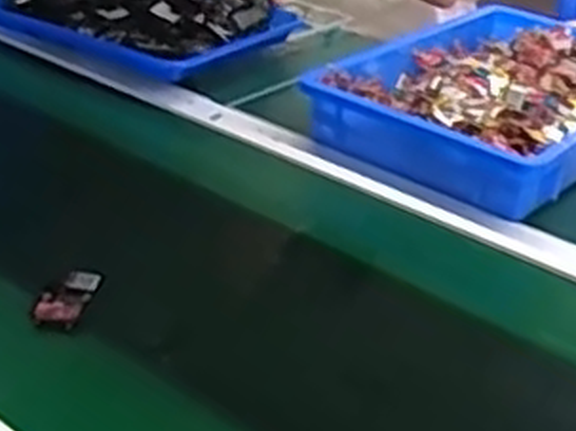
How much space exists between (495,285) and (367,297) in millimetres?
141

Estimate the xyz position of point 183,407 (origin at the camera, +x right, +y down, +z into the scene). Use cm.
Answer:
(-6.8, 12.1, 69.8)

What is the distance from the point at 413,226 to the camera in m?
1.143

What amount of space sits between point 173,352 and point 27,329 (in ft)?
1.217

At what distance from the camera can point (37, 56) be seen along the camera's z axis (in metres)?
1.136

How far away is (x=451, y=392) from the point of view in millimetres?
1273

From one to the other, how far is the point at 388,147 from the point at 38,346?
0.366 metres

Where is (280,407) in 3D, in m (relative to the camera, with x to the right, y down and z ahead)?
(-0.010, 0.211, 1.223)

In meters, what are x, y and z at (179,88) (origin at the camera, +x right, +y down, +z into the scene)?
(-0.107, -0.125, 1.034)

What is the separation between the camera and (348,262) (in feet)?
3.877

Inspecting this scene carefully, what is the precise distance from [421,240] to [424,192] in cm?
22.0

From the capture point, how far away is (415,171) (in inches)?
36.25

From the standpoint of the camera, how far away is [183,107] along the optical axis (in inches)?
39.79

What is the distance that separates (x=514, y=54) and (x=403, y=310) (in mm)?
336

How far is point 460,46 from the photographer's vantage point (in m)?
1.125

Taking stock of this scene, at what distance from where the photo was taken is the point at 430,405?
1270 millimetres

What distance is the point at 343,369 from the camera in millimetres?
1236
